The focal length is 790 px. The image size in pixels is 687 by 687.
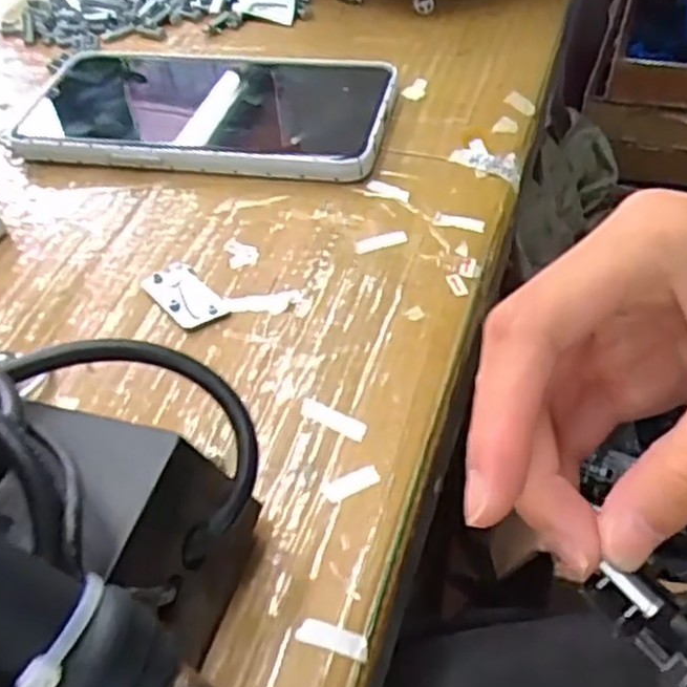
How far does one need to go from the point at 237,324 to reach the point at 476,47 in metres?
0.206

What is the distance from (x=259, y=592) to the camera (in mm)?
218

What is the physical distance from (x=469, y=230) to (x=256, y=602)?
0.529 feet

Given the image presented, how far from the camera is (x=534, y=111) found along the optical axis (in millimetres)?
354

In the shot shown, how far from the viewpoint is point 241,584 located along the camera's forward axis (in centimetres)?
22.1

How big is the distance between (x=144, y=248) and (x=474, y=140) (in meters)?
0.145

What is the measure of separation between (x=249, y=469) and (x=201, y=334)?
0.289 feet

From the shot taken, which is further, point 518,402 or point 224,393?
point 224,393

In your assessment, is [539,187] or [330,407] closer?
[330,407]

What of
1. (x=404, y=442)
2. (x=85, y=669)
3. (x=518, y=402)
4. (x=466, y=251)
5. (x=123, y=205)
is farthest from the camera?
(x=123, y=205)

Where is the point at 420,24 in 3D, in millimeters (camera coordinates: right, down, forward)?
(39, -164, 405)

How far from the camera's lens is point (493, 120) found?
1.149ft

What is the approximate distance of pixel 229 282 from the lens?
0.966 ft

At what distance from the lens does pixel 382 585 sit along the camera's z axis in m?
0.218

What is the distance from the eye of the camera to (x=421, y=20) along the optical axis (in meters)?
0.407

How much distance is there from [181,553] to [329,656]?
1.86 inches

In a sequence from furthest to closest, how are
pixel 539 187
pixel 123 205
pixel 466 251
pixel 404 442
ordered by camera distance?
pixel 539 187, pixel 123 205, pixel 466 251, pixel 404 442

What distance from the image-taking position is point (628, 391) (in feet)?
0.658

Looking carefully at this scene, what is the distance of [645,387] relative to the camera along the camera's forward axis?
0.201m

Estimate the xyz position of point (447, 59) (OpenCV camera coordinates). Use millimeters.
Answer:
(51, -139, 384)

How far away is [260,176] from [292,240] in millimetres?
43

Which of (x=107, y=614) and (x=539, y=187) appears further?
(x=539, y=187)

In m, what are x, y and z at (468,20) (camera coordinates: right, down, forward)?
(0.064, -0.166, 0.403)
